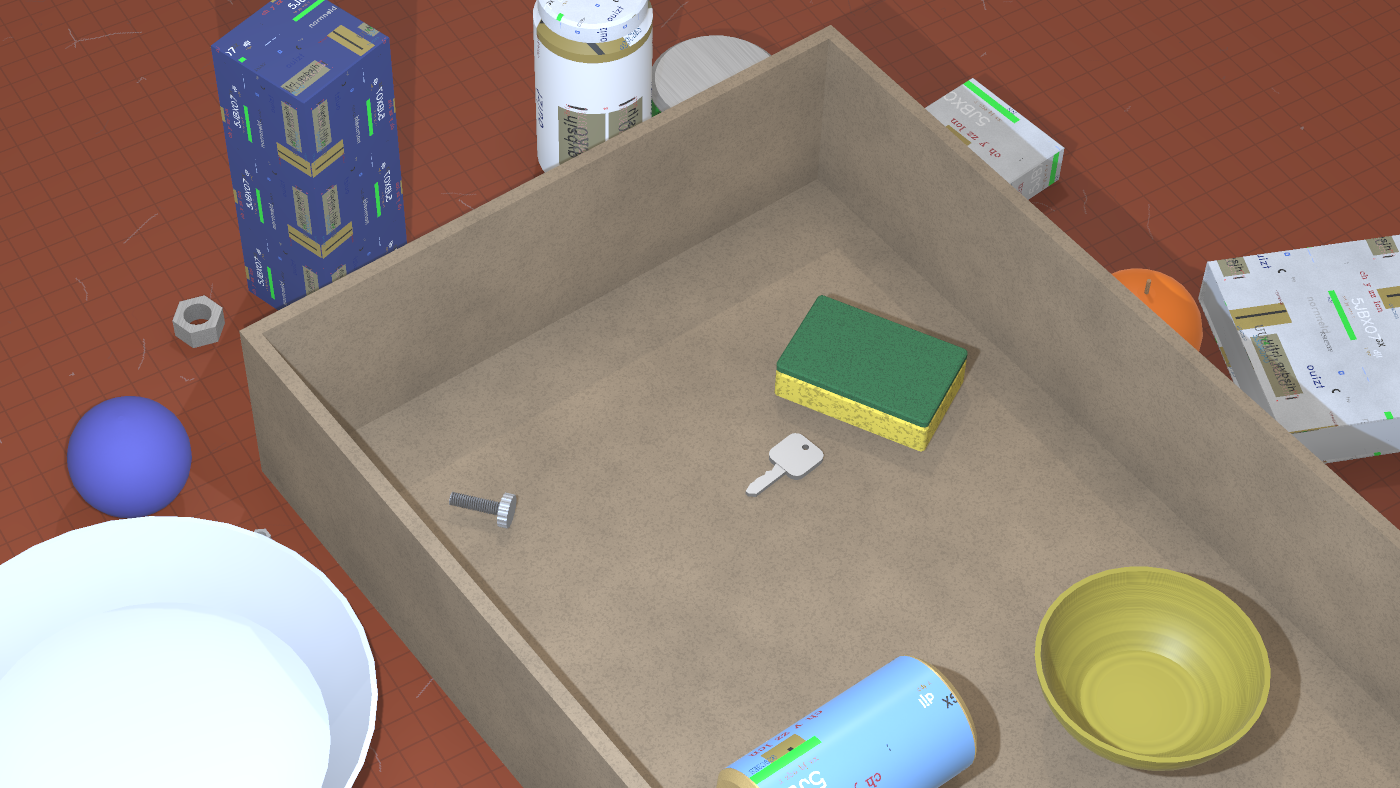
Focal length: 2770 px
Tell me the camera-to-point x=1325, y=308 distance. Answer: 1.60 m.
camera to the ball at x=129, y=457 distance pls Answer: 1.48 m.
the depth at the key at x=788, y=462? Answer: 1.56 m.
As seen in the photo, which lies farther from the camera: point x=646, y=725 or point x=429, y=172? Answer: Point x=429, y=172.
